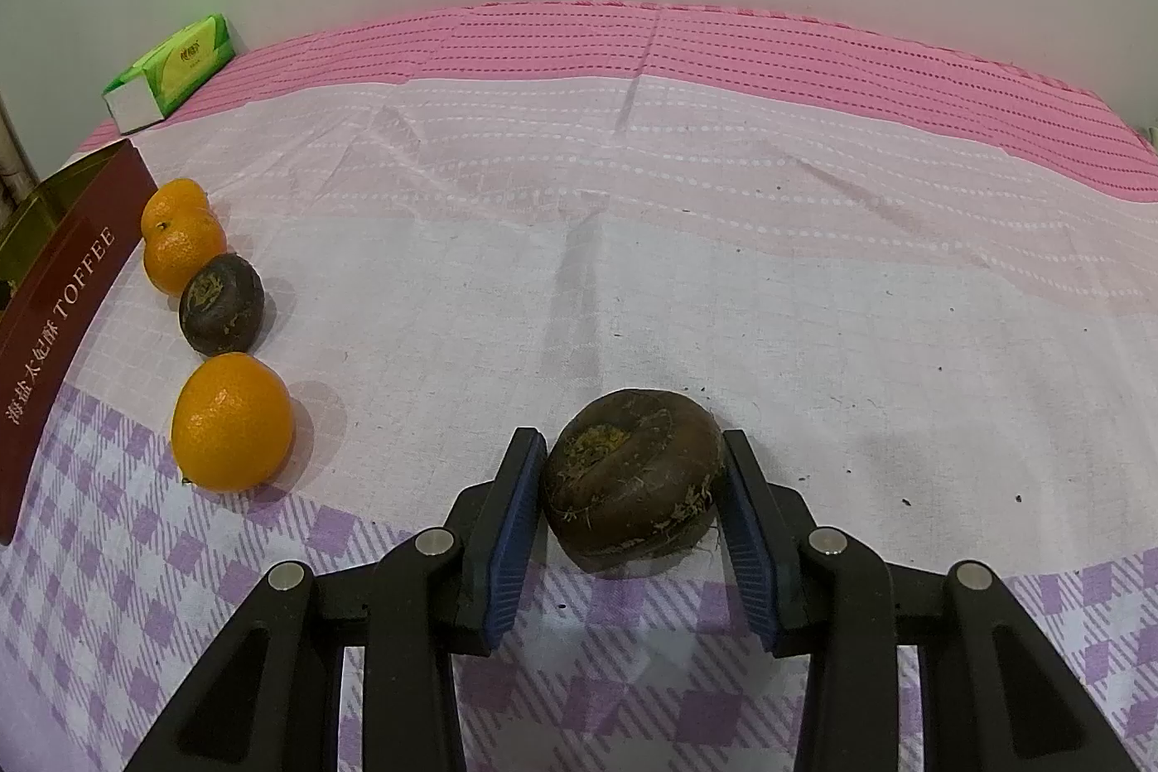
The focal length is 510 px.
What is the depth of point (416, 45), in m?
0.306
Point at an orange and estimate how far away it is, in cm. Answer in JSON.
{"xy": [232, 428], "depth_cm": 9.5}
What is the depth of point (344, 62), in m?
0.301
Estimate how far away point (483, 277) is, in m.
0.160
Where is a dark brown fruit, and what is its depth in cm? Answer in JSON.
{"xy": [632, 470], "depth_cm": 9.3}
